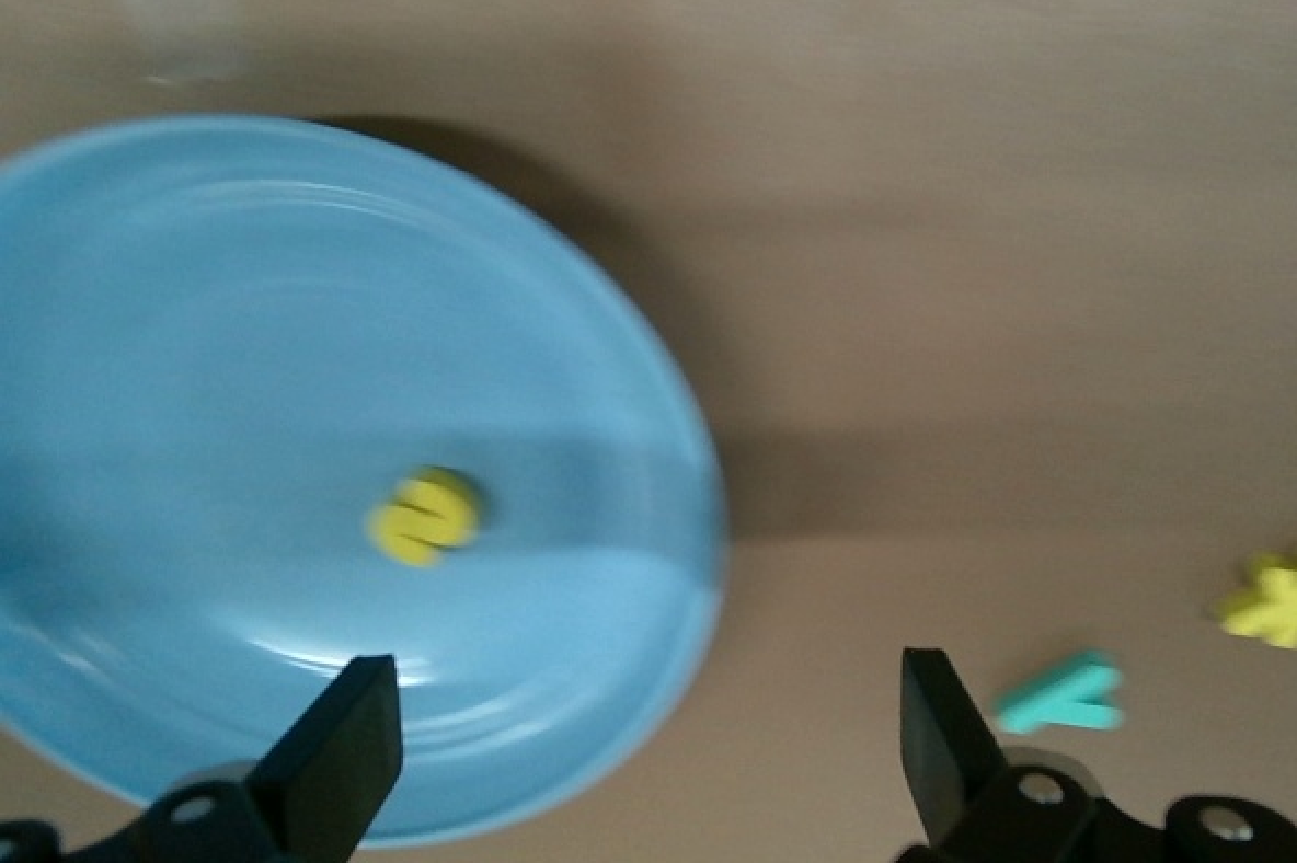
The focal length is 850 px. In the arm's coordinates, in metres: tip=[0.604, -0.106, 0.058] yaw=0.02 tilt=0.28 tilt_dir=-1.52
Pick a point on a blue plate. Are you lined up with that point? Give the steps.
Blue plate: pixel (266, 316)
Where the gripper would land: (664, 518)
Error right in the picture ≈ -0.092 m
Error up in the picture ≈ 0.055 m
Picture right, in the arm's axes = (cos(yaw), sin(yaw)) = (cos(0.02), sin(0.02)) = (1.000, 0.020)
Picture up, in the arm's axes = (-sin(yaw), cos(yaw)) = (-0.020, 1.000)
Move = error right × picture right + error up × picture up = -0.092 × (1.000, 0.020) + 0.055 × (-0.020, 1.000) = (-0.093, 0.053) m
Target = tip + move = (0.604, -0.106) + (-0.093, 0.053) = (0.511, -0.053) m
Length of the move = √((-0.093)² + 0.053²) = 0.107 m
Lined up (within 0.02 m)? 0.107 ≥ 0.02, so no
